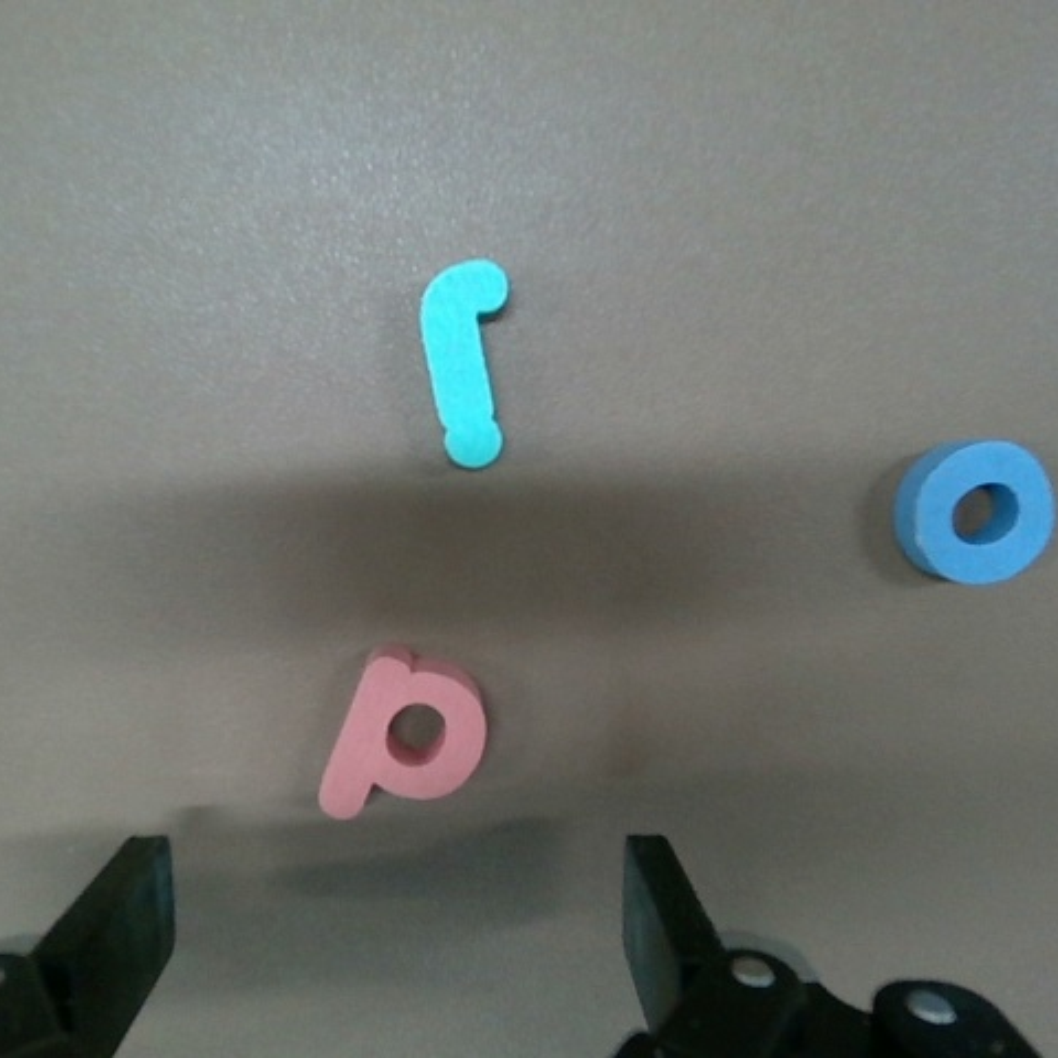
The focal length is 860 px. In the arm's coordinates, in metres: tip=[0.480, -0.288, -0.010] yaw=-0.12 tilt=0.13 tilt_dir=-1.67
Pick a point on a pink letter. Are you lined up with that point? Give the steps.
Pink letter: pixel (369, 759)
Where the gripper would land: (399, 856)
Error right in the image: about -0.004 m
Error up in the image: about 0.024 m
Image right, in the arm's axes = (cos(yaw), sin(yaw)) = (cos(-0.12), sin(-0.12)) = (0.993, -0.120)
Image up, in the arm's axes = (-sin(yaw), cos(yaw)) = (0.120, 0.993)
Move = error right * image right + error up * image up = -0.004 * (0.993, -0.120) + 0.024 * (0.120, 0.993) = (-0.001, 0.024) m
New position = tip + move = (0.480, -0.288) + (-0.001, 0.024) = (0.479, -0.264) m
Length of the move = sqrt((-0.001)^2 + 0.024^2) = 0.024 m
Lined up (within 0.02 m)? 0.024 >= 0.02, so no
